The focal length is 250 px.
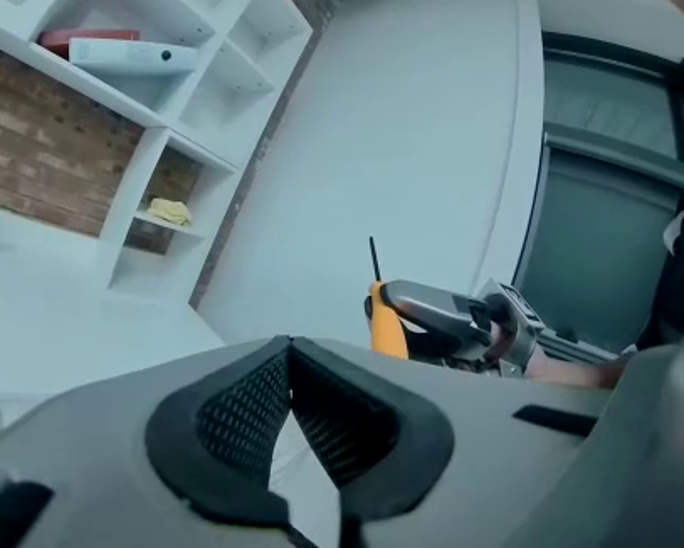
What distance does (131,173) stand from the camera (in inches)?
21.61

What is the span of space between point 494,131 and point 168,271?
127.0cm

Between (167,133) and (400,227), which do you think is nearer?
(167,133)

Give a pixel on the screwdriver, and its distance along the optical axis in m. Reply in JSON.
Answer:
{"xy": [387, 323], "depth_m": 0.201}

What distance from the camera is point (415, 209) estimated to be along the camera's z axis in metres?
0.842

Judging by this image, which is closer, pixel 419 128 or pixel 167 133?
pixel 167 133

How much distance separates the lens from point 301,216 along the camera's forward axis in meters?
1.030

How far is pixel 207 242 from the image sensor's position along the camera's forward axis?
0.769 m

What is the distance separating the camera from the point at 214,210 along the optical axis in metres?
0.756

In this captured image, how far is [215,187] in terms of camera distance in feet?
2.532

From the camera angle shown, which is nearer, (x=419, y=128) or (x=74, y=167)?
(x=74, y=167)

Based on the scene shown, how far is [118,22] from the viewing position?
32.2cm

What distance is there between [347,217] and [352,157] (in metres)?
0.260

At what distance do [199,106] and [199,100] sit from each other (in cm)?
2.6

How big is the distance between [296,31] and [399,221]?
0.853 m

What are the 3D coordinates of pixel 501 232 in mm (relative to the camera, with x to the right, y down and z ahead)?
(477, -101, 718)

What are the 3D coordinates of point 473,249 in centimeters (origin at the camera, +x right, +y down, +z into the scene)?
(39.9, -6.1, 76.0)

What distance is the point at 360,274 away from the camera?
89.9 cm
